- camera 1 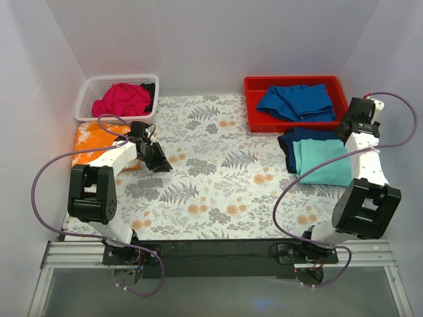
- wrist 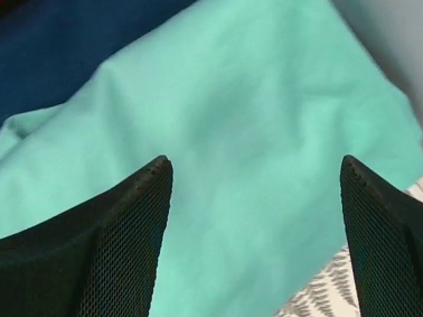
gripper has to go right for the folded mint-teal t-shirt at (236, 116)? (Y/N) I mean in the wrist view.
N
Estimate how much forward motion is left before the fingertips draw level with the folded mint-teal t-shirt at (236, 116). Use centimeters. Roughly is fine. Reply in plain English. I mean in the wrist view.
Approximately 7 centimeters.
